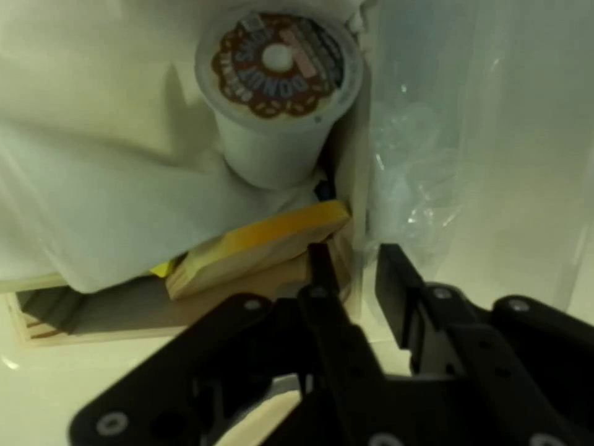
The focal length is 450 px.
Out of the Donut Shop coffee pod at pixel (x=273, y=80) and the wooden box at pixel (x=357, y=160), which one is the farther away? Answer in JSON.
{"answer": "wooden box"}

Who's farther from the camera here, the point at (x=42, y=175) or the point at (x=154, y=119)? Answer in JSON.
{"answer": "point at (x=154, y=119)"}

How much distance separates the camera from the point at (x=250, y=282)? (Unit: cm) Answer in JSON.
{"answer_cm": 18}

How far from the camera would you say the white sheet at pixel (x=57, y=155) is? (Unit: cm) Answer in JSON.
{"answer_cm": 12}

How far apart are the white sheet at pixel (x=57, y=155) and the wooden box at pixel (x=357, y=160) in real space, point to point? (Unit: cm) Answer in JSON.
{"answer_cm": 9}

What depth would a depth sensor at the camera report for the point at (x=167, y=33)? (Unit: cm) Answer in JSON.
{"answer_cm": 13}

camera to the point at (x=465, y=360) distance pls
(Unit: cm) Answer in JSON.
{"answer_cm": 9}

